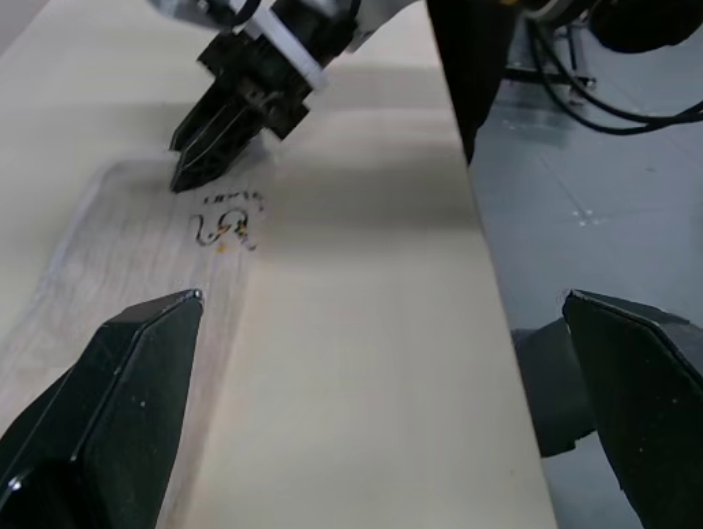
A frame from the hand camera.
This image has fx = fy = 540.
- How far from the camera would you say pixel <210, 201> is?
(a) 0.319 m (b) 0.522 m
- (a) 0.319 m
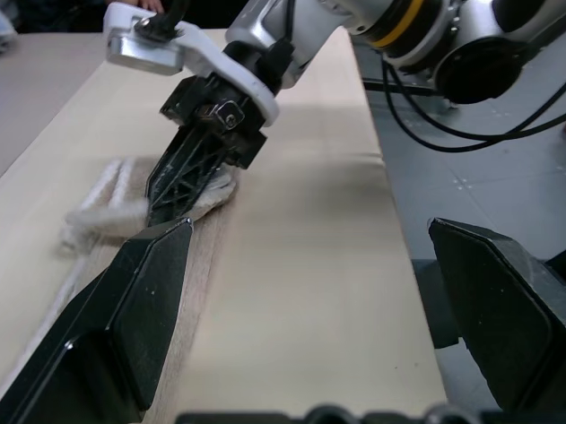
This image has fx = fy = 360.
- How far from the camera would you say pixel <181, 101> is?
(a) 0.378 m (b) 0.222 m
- (b) 0.222 m
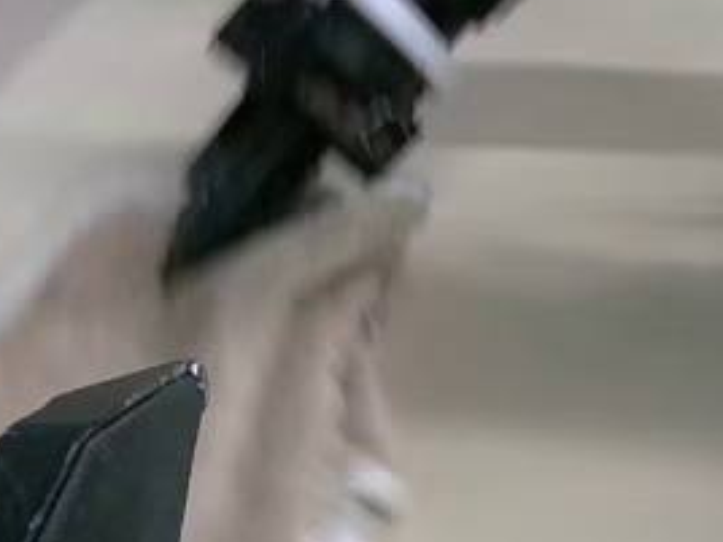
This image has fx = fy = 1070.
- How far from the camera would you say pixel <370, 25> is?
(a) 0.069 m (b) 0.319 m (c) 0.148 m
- (b) 0.319 m
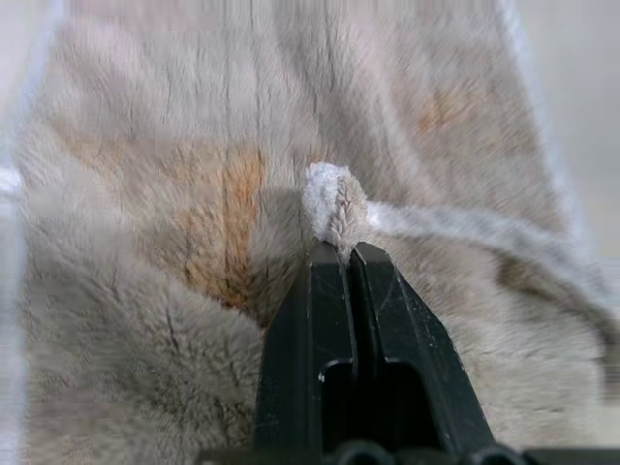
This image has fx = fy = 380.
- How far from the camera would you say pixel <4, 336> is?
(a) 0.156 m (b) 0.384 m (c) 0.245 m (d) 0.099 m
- (d) 0.099 m
